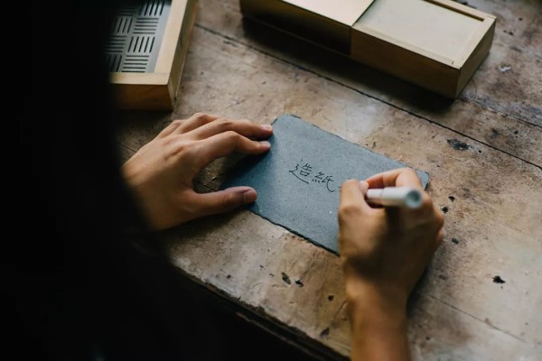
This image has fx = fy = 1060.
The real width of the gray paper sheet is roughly 13.4 centimeters.
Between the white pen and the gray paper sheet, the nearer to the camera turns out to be the white pen.
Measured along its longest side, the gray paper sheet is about 21.3 centimeters.
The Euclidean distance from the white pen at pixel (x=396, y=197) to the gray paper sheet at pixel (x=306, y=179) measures 16.7 centimeters.
